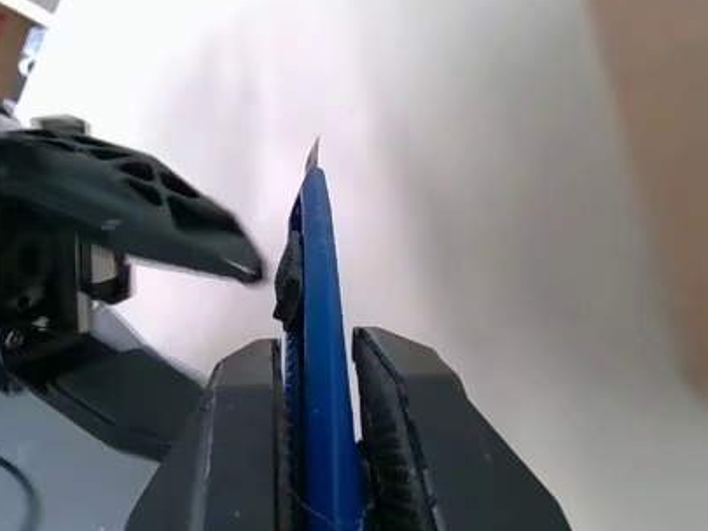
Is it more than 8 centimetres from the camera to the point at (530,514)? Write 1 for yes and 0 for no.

0

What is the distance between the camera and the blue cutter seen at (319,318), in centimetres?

It's 9.2 centimetres away.

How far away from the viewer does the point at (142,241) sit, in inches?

Looks like 5.2 inches.

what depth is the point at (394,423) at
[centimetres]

7.2 centimetres or so.

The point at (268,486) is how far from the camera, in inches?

Approximately 2.4 inches.

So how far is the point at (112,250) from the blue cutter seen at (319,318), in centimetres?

roughly 6.4 centimetres

